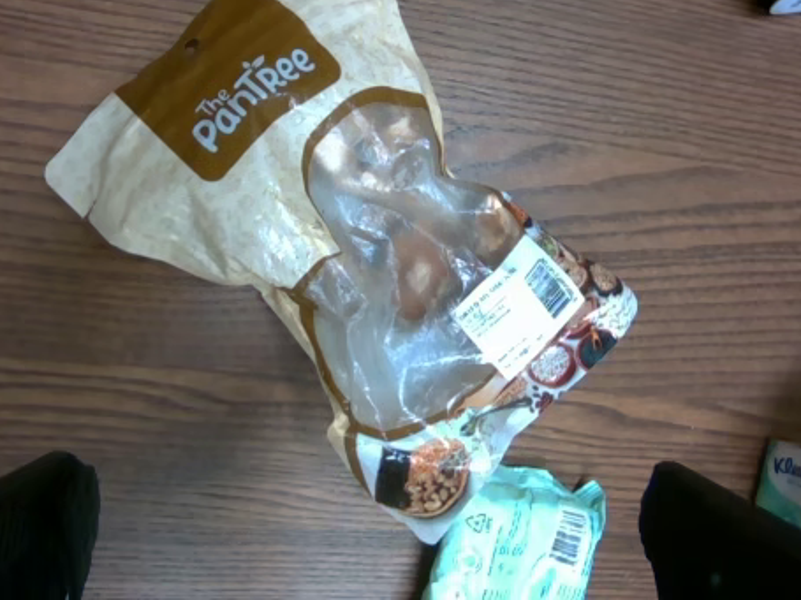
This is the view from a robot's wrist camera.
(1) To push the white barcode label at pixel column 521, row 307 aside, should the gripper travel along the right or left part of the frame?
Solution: Right.
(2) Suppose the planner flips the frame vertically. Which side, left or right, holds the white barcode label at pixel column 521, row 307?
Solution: Right.
